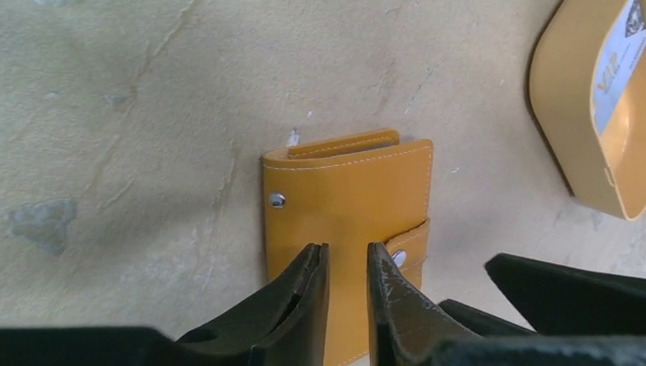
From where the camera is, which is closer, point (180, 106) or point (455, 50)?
point (180, 106)

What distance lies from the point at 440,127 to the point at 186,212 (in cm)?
13.3

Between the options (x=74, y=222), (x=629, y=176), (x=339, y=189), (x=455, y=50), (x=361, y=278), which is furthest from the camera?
(x=629, y=176)

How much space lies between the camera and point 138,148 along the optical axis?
14.4 cm

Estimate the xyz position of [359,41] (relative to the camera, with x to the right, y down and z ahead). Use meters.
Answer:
(0.015, -0.059, 0.179)

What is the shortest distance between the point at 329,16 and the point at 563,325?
0.16 meters

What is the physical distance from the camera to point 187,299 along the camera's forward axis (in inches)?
6.64

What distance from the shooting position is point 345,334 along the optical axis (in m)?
0.19

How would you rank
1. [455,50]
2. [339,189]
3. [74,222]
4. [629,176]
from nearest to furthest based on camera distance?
1. [74,222]
2. [339,189]
3. [455,50]
4. [629,176]

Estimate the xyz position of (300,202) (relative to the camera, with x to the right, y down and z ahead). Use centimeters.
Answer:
(-0.8, 0.7, 16.6)

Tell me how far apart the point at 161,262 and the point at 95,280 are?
20mm

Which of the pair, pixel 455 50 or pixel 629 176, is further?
pixel 629 176

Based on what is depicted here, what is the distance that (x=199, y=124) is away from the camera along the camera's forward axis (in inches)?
6.01

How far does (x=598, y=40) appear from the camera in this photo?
0.693 feet

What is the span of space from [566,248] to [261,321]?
357mm

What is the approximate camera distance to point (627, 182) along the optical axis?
0.34 meters

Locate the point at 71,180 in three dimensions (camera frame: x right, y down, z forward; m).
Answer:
(-0.074, -0.001, 0.137)

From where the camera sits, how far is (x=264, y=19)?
0.15 m

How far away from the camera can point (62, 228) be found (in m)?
0.14

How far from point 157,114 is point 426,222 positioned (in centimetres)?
12.6

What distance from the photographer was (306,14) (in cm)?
16.3

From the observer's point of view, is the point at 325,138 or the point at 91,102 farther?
the point at 325,138
